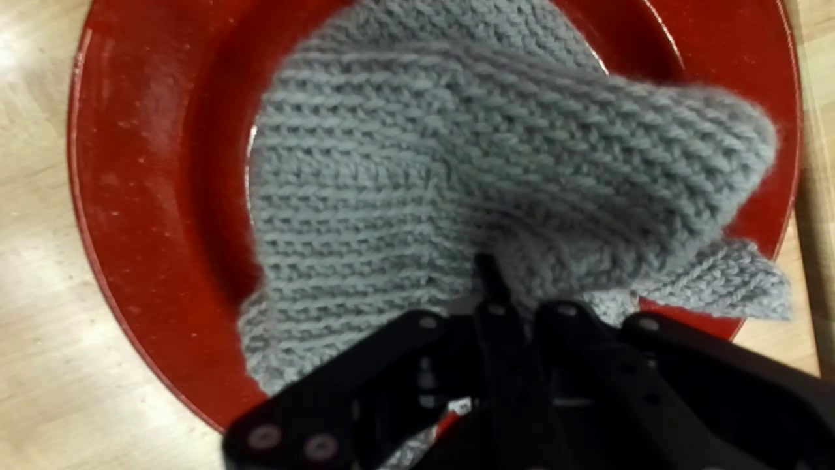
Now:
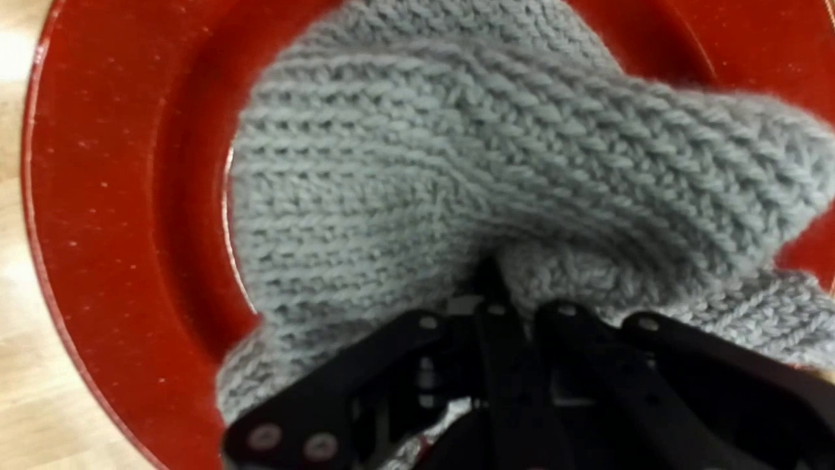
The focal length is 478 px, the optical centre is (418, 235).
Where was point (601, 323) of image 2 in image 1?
on the gripper
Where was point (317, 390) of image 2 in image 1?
on the gripper
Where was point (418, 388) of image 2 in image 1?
on the gripper
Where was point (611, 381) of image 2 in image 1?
on the gripper
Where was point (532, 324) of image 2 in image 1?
on the gripper
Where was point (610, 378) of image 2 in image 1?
on the gripper
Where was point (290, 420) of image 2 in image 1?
on the gripper
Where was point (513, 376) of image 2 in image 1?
on the gripper
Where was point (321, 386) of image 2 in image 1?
on the gripper
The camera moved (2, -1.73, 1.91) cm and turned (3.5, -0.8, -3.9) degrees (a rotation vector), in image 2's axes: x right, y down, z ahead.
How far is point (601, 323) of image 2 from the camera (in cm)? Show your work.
Match in image 1: it moves with the camera, so can't triangulate
Estimated depth ≈ 12.4 cm
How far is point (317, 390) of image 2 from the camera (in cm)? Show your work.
Match in image 1: it moves with the camera, so can't triangulate
Estimated depth ≈ 9.4 cm
